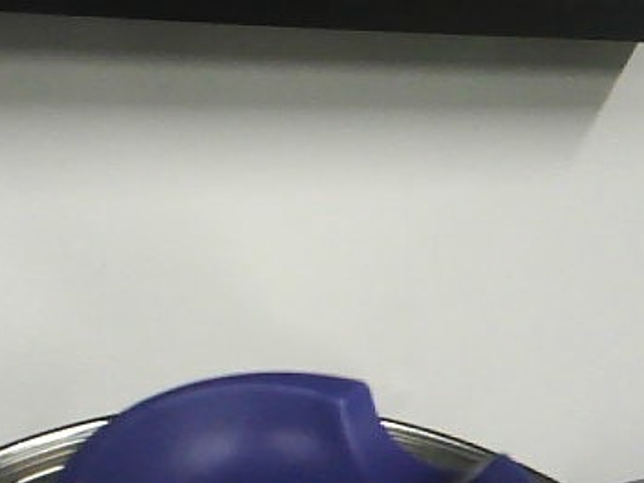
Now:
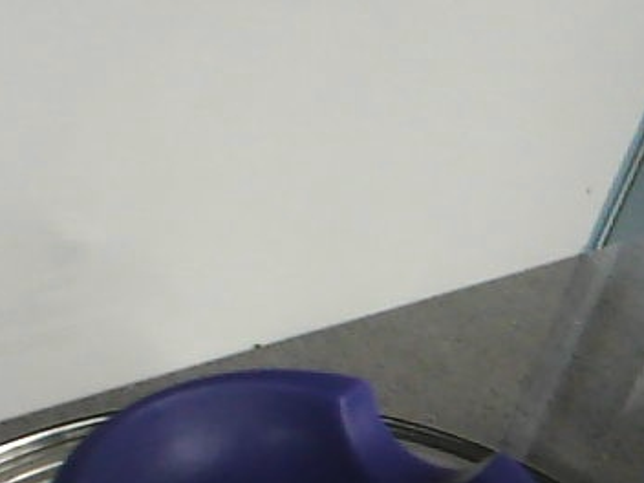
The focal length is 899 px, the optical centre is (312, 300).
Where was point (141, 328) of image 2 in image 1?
hidden
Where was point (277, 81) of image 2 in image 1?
[588, 260]
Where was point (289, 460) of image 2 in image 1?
moved
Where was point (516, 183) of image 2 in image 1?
out of view
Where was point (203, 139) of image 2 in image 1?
[520, 312]
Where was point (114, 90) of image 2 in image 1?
[449, 274]
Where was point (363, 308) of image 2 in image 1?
out of view
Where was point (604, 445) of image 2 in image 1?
out of view
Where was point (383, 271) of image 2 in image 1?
out of view
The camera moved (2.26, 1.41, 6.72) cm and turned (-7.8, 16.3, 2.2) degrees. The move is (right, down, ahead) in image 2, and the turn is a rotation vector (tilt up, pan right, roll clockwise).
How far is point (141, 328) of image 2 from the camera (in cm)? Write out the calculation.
Match in image 1: hidden, so can't triangulate
Depth by eye ≈ 46.8 cm
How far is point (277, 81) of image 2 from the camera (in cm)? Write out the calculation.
Match in image 1: (588, 260)
Lens distortion: small
Corrected for the turn = (588, 260) rotated by (7.8, -16.3, -2.2) degrees = (322, 134)
Shift in y = 134 − 81 = 53 px
Pixels from centre = 134 − 300 = -166 px
Depth = (focal length × move down − pixels from centre × move ahead) ÷ shift = (899 × 1.41 − (-166) × 6.72) ÷ 53 = (1267.59 − (-1115.52)) ÷ 53 = 2383.11 ÷ 53 = 45.0 cm
